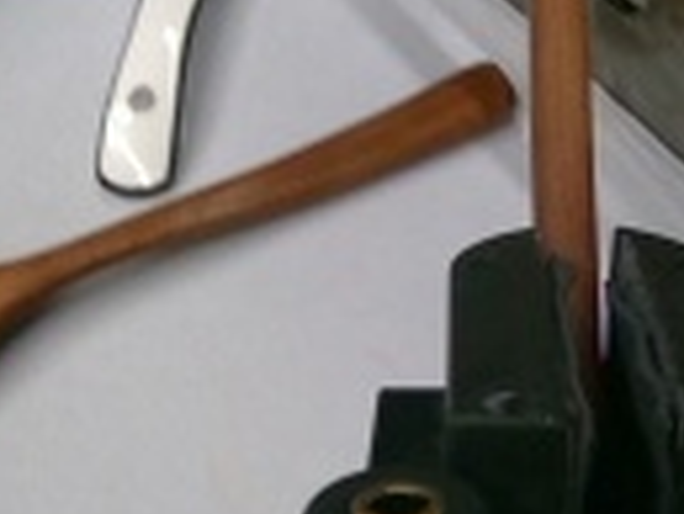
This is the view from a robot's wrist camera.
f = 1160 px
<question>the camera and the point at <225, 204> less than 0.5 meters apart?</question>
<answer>yes</answer>
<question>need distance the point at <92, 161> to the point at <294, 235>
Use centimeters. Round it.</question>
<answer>~5 centimeters</answer>
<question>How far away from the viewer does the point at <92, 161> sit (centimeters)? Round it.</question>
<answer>~27 centimeters</answer>
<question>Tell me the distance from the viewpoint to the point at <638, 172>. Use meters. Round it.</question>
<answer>~0.23 meters</answer>
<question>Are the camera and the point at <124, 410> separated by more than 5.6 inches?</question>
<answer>yes</answer>
